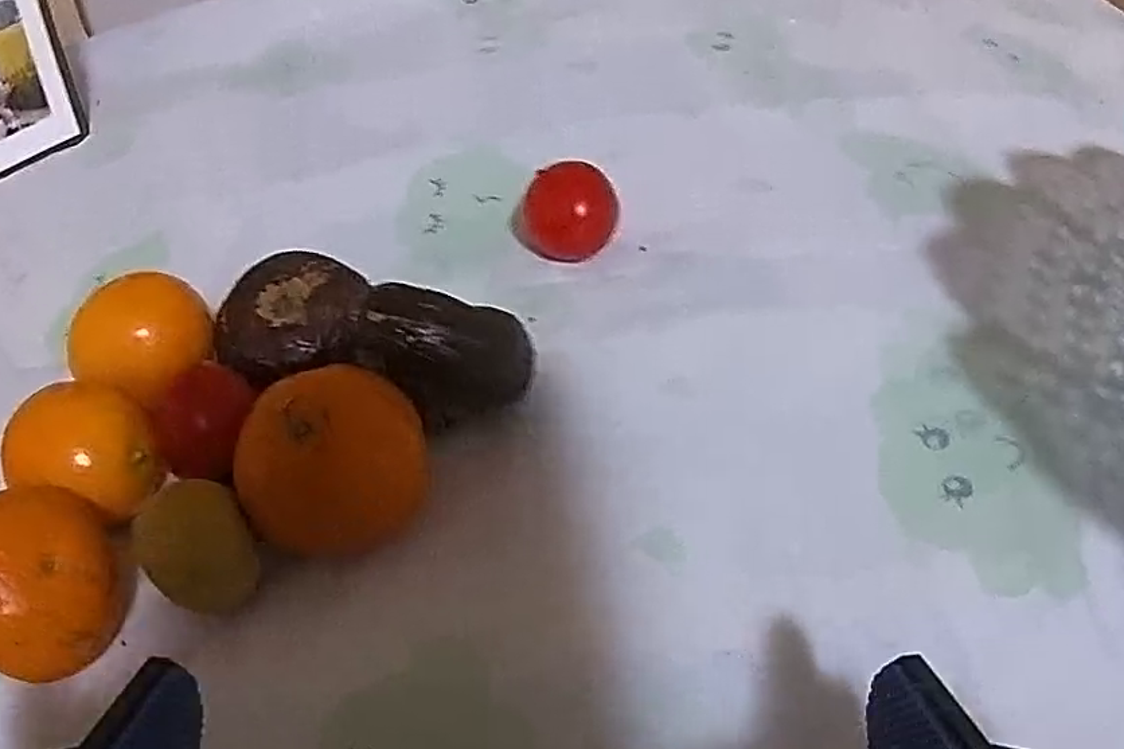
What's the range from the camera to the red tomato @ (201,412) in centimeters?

17.0 cm

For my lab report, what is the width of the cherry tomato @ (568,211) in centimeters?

2.7 cm

